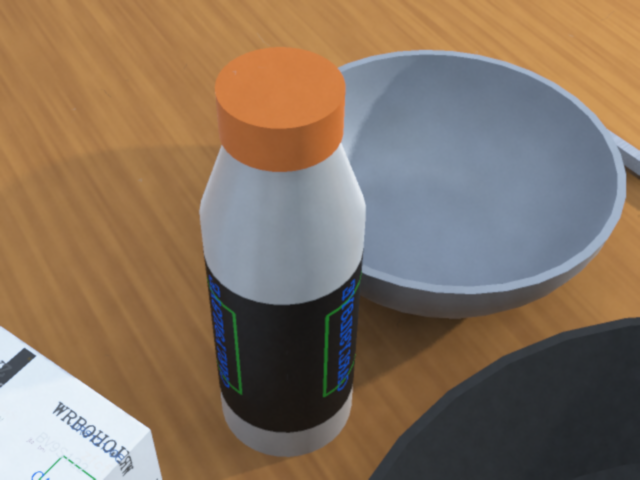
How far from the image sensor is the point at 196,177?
37.7 cm

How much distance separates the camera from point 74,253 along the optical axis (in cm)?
34.7

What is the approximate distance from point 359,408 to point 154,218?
117mm

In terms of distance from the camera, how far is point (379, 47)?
0.440 metres

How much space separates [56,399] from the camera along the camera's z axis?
218 mm

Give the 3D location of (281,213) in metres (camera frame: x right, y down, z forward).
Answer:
(-0.009, -0.006, 0.215)

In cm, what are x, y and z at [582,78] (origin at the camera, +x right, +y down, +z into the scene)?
(12.3, -7.6, 42.6)

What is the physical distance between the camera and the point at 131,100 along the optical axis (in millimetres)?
410

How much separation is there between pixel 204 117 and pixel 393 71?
3.54 inches

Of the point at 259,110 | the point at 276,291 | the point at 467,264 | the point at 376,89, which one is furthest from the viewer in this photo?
the point at 376,89

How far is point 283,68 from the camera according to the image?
212mm

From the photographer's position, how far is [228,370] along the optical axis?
26.8 centimetres

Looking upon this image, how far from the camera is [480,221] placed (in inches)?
14.04

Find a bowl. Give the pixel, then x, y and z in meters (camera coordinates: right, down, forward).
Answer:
(474,182), at (0.063, -0.024, 0.371)

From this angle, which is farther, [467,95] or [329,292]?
[467,95]

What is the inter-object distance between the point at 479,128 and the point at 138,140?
145 mm

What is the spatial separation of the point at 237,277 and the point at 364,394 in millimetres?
95

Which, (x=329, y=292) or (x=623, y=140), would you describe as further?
(x=623, y=140)
